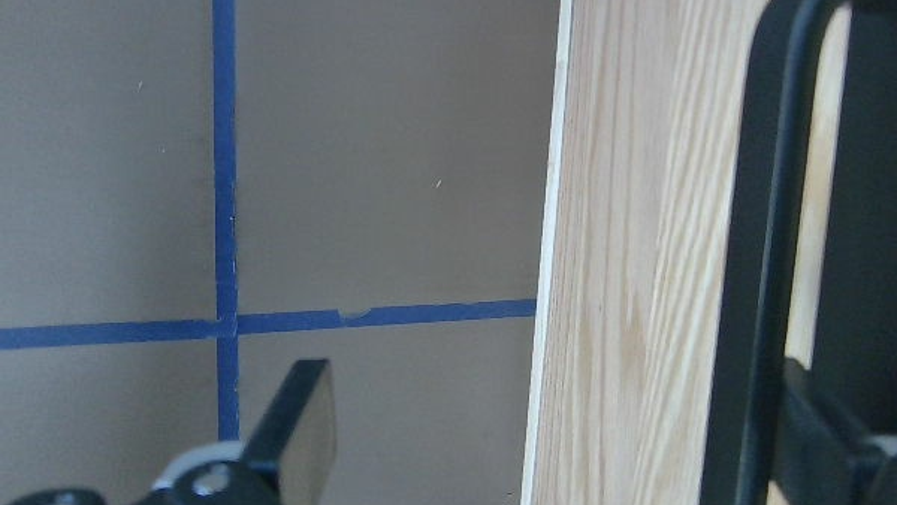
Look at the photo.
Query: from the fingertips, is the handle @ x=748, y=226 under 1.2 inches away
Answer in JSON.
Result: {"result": false}
